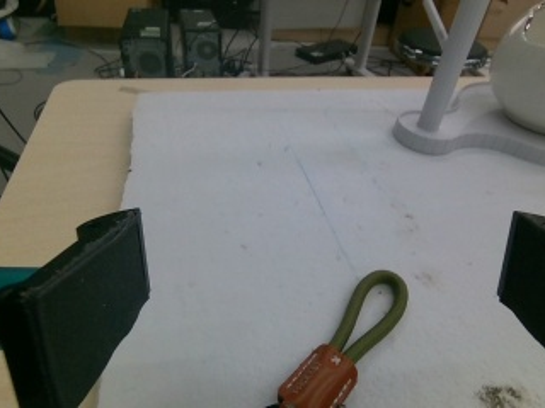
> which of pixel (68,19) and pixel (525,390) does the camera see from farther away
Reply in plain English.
Farther: pixel (68,19)
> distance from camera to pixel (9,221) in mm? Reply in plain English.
262 millimetres, roughly.
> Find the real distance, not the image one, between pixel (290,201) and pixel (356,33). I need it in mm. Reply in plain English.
Best guess: 2391 millimetres.
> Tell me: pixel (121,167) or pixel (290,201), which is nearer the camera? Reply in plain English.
Pixel (290,201) is closest.
